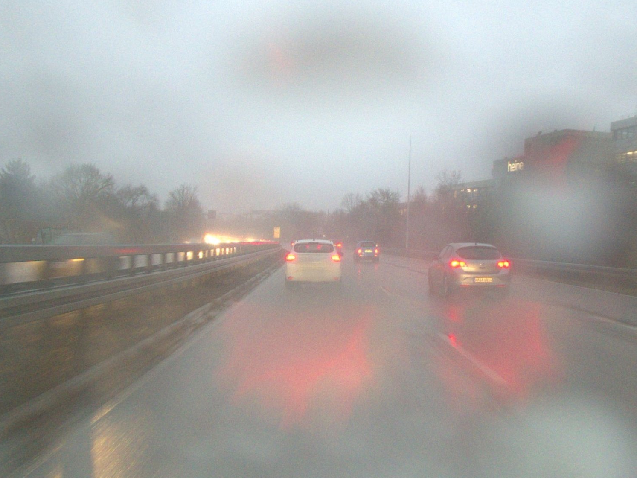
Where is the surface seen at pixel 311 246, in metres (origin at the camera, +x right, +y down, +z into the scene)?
(-0.19, 0.19, 19.79)

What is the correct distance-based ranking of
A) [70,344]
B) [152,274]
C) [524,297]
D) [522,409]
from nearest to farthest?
[522,409]
[70,344]
[152,274]
[524,297]

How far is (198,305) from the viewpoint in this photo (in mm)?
15230

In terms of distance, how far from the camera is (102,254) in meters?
11.0

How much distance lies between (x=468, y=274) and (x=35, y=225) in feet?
131

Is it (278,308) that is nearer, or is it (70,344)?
(70,344)

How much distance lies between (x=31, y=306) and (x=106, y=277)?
4.24 metres

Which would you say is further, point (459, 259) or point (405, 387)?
point (459, 259)

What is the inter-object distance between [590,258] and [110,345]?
26.1 metres

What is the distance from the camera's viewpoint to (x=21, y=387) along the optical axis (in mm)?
6757

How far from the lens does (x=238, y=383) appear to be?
7580 mm

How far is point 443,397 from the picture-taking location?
678 cm

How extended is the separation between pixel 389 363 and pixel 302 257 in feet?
36.6

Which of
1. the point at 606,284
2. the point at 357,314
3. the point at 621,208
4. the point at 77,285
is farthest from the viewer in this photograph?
the point at 621,208

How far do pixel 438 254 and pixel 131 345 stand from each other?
10.3 m

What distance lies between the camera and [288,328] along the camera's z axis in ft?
64.1

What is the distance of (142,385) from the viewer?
7.30 meters

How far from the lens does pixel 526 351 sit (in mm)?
17291

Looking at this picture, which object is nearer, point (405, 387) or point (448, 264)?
point (405, 387)

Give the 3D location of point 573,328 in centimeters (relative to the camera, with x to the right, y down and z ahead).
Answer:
(464, 155, 1234)

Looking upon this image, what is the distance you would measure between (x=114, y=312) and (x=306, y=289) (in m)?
7.91

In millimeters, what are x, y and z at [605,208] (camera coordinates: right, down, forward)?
(12635, -1256, 29762)

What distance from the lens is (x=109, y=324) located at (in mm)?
11374
